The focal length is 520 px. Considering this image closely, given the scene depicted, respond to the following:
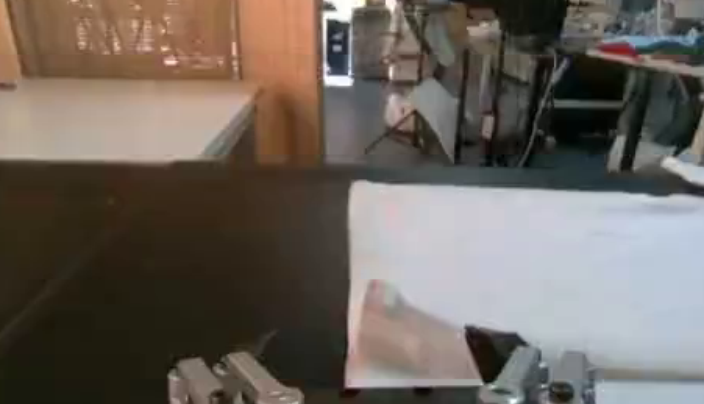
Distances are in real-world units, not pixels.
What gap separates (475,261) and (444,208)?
95 mm

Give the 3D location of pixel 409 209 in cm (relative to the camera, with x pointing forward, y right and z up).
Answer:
(46.0, 5.1, -0.7)

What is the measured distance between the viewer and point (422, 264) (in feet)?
1.216

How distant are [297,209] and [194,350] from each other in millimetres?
201

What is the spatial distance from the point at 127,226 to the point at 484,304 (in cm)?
29.7

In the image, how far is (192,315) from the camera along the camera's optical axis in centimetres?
31.5

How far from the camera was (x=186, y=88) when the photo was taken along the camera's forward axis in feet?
3.406

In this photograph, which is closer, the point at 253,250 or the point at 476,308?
the point at 476,308

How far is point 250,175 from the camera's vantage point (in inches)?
21.74

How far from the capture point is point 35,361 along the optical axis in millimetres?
275

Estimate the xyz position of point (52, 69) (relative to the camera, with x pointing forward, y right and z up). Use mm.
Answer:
(1263, -735, 325)

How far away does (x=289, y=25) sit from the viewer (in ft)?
3.373

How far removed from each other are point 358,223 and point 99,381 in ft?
0.769

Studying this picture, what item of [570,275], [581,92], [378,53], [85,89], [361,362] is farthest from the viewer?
[378,53]

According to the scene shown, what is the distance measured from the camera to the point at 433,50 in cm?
392.7

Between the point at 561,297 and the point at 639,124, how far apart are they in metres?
2.412

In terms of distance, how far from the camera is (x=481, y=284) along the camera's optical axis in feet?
1.133

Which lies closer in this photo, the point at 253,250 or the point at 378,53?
the point at 253,250

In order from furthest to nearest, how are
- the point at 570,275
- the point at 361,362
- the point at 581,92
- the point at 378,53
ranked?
the point at 378,53, the point at 581,92, the point at 570,275, the point at 361,362

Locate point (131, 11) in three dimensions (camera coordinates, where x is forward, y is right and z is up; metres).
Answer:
(1.195, -0.508, 0.439)

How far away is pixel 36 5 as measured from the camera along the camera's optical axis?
1.216 meters

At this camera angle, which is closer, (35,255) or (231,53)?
(35,255)

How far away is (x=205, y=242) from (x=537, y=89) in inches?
89.82
